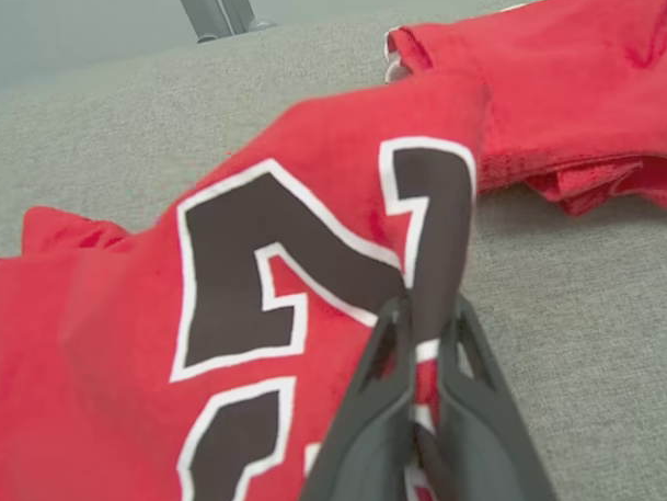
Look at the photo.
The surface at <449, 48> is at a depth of 21.6 cm.
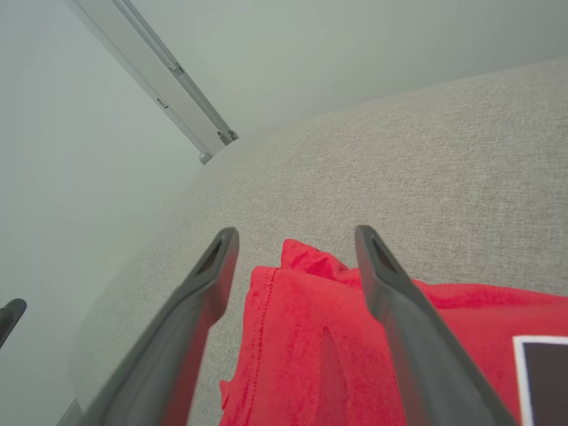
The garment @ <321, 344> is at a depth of 15.3 cm.
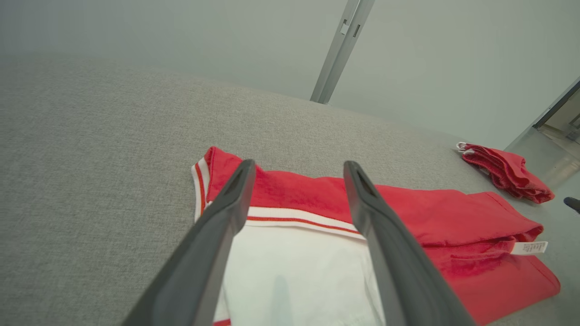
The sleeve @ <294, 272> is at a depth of 17.3 cm.
